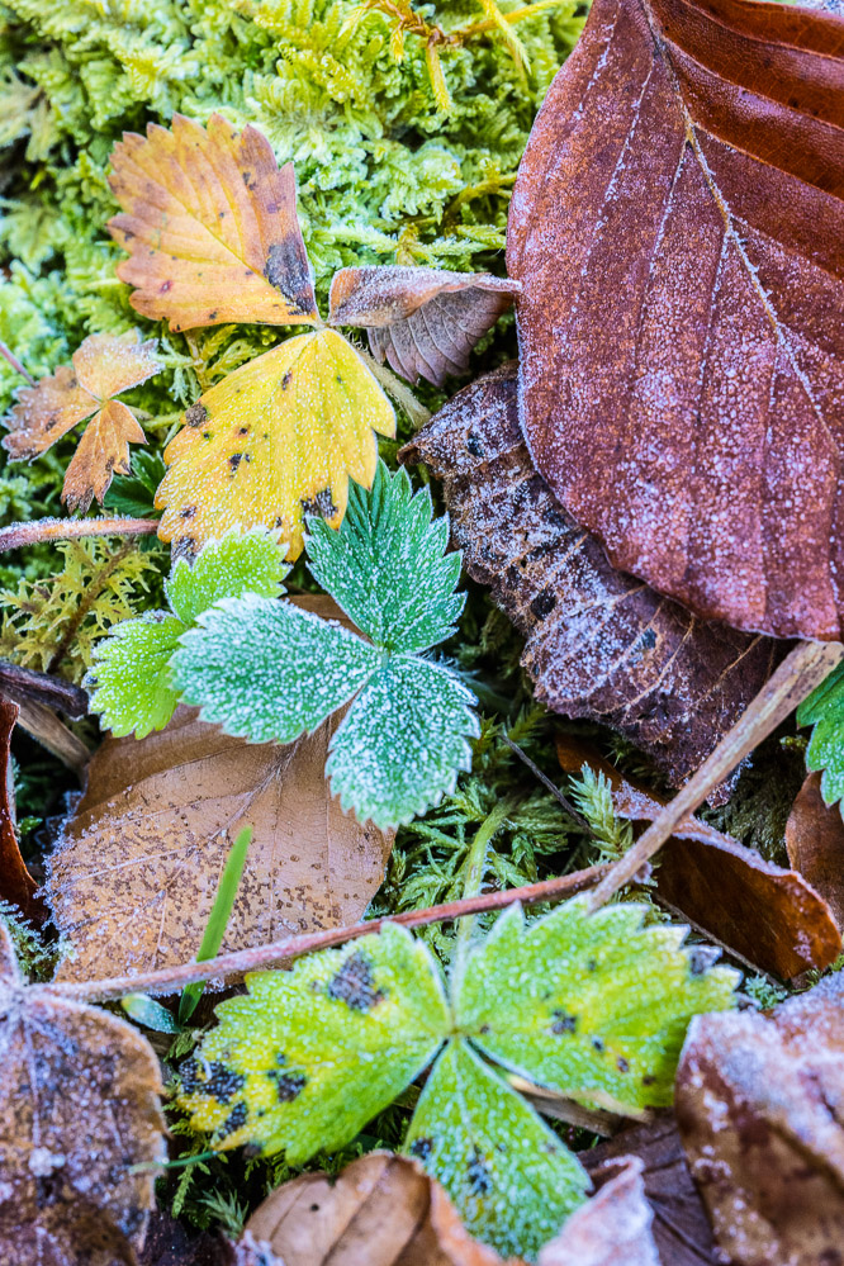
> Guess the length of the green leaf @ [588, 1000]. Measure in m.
close to 0.026 m
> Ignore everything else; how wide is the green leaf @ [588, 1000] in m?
0.018 m or so.
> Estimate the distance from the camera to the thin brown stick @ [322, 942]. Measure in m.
Close to 0.108 m.
